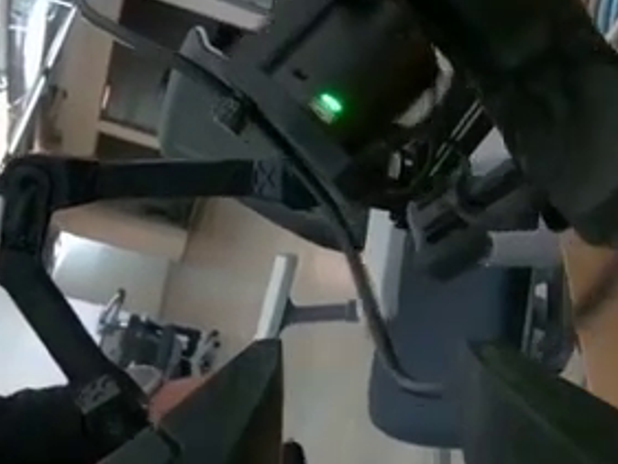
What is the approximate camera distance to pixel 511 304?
1100mm

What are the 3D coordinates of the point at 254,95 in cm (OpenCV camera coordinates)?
(-2.1, -5.2, 27.4)

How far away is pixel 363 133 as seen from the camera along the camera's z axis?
10.80 inches

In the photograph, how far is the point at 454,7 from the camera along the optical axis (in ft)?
0.90

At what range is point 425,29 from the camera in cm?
28.3

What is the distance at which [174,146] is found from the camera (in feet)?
4.10

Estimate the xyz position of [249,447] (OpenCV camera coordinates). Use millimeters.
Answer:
(-6, 23, 74)

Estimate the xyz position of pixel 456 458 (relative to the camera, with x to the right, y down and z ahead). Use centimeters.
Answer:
(42.4, 65.6, 204.3)

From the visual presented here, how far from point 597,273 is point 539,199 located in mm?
107

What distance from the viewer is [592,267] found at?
1.316 ft

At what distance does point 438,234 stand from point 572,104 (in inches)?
3.77

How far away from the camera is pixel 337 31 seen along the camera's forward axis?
10.44 inches

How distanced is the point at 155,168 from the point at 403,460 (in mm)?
1926

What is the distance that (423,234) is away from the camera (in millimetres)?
357

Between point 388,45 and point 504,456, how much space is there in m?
0.20

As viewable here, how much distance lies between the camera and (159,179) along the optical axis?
64.3 cm

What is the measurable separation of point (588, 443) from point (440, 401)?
115.9 cm
